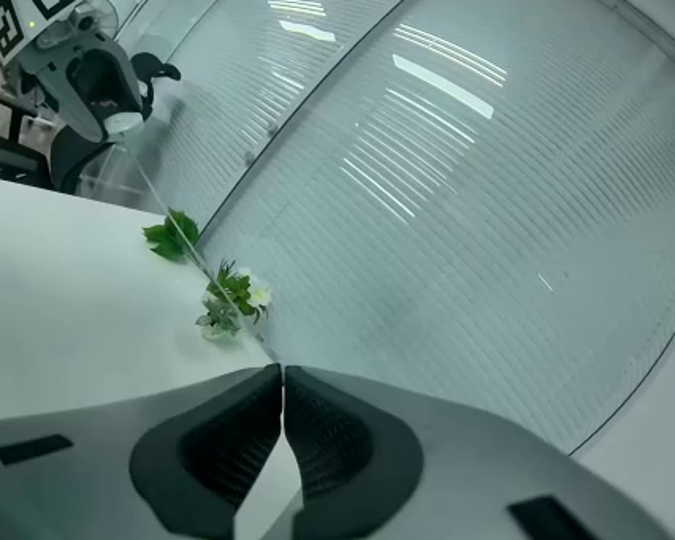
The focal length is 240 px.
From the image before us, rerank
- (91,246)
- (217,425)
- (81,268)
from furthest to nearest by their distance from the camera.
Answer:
(91,246) → (81,268) → (217,425)

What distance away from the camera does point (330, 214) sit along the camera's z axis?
590mm

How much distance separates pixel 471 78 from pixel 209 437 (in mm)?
772

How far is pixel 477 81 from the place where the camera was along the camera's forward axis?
1.557 ft

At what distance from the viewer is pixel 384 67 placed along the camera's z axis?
1.779ft

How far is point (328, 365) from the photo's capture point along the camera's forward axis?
57.7 centimetres

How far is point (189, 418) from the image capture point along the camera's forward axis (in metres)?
0.060

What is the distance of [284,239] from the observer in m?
0.627

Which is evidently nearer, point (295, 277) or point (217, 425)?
point (217, 425)

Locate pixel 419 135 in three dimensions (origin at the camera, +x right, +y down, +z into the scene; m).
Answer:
(0.206, -0.312, 0.525)

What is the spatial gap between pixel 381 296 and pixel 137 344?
0.502m

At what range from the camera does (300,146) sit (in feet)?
2.026

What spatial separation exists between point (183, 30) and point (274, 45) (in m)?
1.024

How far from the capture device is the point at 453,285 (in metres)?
0.504

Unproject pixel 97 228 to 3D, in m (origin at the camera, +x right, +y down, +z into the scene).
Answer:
(-0.554, -0.086, 0.380)

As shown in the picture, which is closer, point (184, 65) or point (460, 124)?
point (460, 124)

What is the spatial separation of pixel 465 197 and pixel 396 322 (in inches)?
12.09
